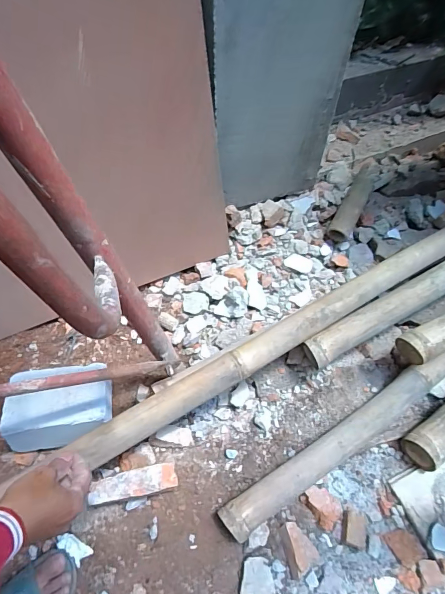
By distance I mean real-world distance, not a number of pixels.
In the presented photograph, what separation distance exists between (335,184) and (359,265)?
0.887 ft

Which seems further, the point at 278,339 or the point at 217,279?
the point at 217,279

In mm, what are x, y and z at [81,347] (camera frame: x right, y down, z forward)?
(-352, 125, 929)

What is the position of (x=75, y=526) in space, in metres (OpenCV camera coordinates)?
(-0.288, 0.448, 0.729)

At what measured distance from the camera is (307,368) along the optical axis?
0.899m

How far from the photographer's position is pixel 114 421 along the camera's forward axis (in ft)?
2.269

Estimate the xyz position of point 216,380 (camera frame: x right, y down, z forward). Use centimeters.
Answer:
(-1.2, 16.5, 73.9)

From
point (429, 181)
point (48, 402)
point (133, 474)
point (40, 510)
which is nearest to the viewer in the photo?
point (40, 510)

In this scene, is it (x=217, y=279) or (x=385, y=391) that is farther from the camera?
(x=217, y=279)

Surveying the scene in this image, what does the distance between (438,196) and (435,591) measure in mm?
1008

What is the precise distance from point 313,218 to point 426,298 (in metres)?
0.380

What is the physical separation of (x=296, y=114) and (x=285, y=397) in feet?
2.143

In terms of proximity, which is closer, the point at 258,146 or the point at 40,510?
the point at 40,510

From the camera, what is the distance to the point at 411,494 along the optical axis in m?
0.735

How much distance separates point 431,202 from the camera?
1.111m

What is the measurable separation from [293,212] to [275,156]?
182mm

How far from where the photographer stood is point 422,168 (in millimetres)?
1172

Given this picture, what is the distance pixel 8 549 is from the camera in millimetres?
350

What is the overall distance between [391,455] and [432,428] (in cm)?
10.5

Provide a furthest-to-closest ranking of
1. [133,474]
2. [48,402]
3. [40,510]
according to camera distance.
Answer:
[48,402] → [133,474] → [40,510]

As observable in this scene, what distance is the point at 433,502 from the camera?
0.721m

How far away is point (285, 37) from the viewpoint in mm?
716

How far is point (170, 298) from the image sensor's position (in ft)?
3.292
